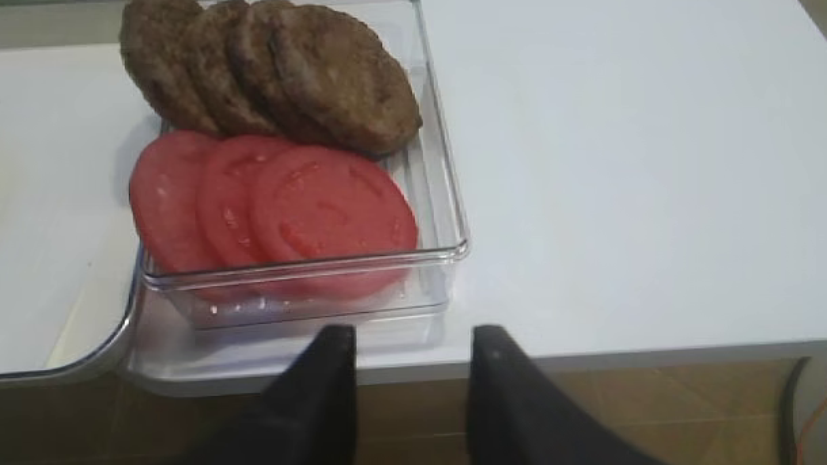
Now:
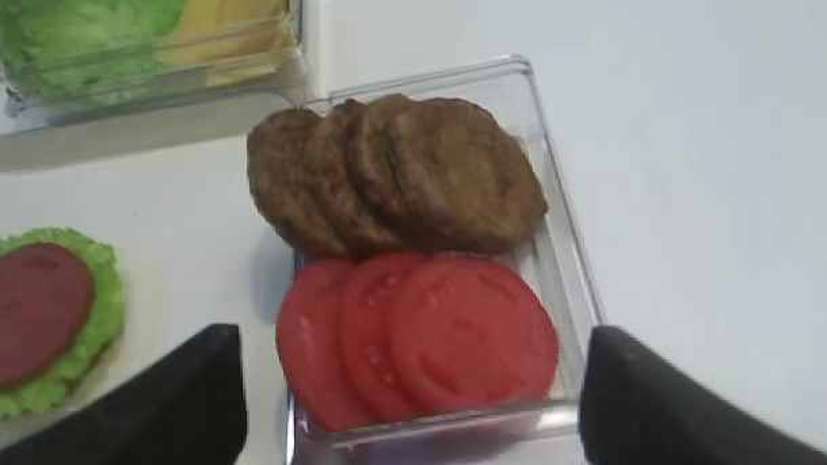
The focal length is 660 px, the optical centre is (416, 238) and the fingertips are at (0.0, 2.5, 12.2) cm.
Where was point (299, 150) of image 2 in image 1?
[179, 29]
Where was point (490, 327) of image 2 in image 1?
[354, 213]
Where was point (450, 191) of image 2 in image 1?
[328, 83]
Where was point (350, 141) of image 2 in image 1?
[232, 29]
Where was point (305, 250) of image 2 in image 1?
[174, 121]
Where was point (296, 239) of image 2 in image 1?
[165, 107]
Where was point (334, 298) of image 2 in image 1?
[197, 164]
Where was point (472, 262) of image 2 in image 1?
[344, 156]
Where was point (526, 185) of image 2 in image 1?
[404, 100]
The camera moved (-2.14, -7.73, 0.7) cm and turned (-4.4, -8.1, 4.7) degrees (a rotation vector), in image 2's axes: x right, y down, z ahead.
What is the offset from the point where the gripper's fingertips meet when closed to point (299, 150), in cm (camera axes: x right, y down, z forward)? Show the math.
Match in image 1: (179, 29)
Lens distortion: small
Without the rotation = (179, 29) rotated by (4.4, 8.1, -4.7) degrees = (257, -2)
Shift in y = -2 - 150 = -152 px
Pixels from centre = -2 - 238 = -240 px
Depth = (focal length * move down - pixels from centre * move ahead) / shift = (660 * (-7.73) - (-240) * 0.7) / (-152) = (-5101.8 - (-168)) / (-152) = -4933.8 / (-152) = 32.5 cm
Right of the camera = (x - centre x) * depth / focal length = (299 - 416) * 32.5 / 660 = -5.8 cm
Down from the camera = (y - centre y) * depth / focal length = (150 - 238) * 32.5 / 660 = -4.3 cm
Offset = (right, down, depth) - fingertips = (-5.8, -4.3, 32.5) - (0.0, 2.5, 12.2) = (-5.8, -6.8, 20.3) cm
Would closing now pinch that exact spot? no
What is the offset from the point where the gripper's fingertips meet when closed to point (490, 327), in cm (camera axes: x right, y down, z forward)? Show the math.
Match in image 1: (354, 213)
Lens distortion: small
Without the rotation = (354, 213) rotated by (4.4, 8.1, -4.7) degrees = (443, 163)
Shift in y = 163 - 327 = -164 px
Pixels from centre = 163 - 238 = -75 px
Depth = (focal length * move down - pixels from centre * move ahead) / shift = (660 * (-7.73) - (-75) * 0.7) / (-164) = (-5101.8 - (-52.5)) / (-164) = -5049.3 / (-164) = 30.8 cm
Right of the camera = (x - centre x) * depth / focal length = (490 - 416) * 30.8 / 660 = 3.5 cm
Down from the camera = (y - centre y) * depth / focal length = (327 - 238) * 30.8 / 660 = 4.2 cm
Offset = (right, down, depth) - fingertips = (3.5, 4.2, 30.8) - (0.0, 2.5, 12.2) = (3.5, 1.7, 18.6) cm
Would closing now pinch that exact spot? no
